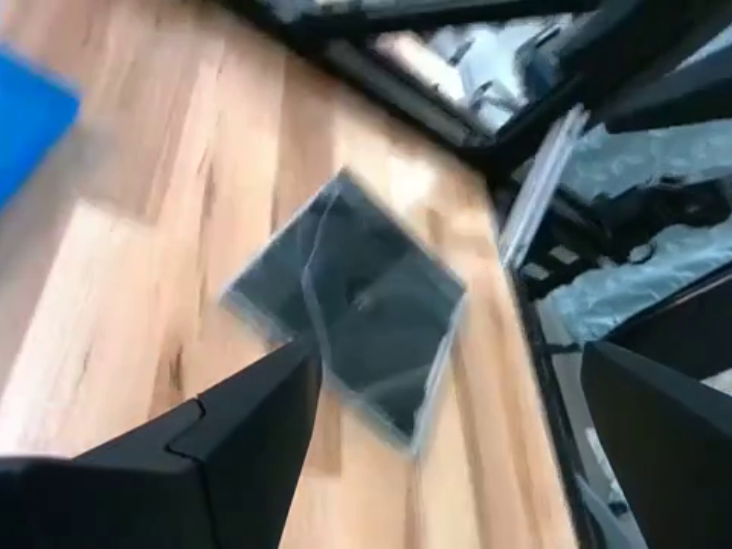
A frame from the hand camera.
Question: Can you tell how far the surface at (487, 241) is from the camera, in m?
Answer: 0.435 m

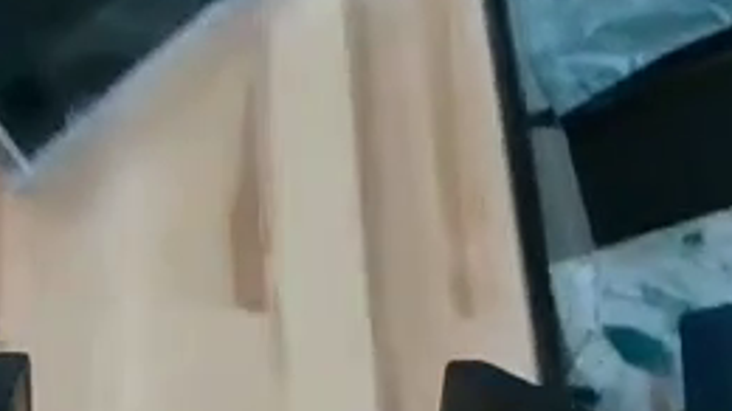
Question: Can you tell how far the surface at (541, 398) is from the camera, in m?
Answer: 0.097 m

